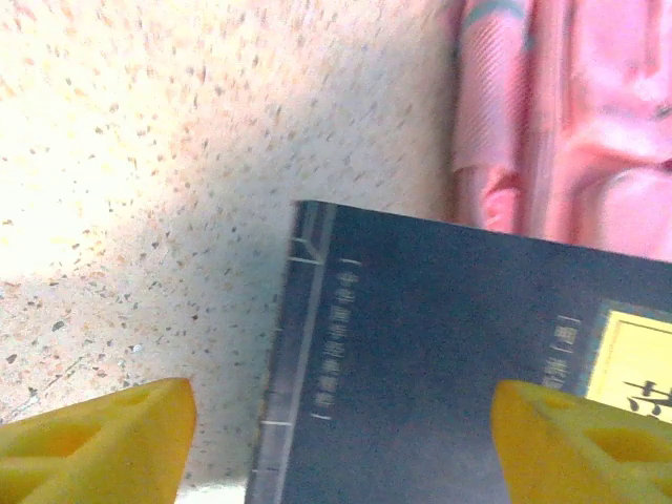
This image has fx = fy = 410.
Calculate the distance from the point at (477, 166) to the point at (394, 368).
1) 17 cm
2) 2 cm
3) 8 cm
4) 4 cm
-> 1
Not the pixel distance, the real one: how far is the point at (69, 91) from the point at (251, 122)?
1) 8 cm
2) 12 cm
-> 1
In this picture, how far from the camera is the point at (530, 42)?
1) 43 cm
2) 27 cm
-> 2
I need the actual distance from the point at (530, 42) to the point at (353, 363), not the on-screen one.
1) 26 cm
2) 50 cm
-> 1
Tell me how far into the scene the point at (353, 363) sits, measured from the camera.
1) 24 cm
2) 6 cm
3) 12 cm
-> 3
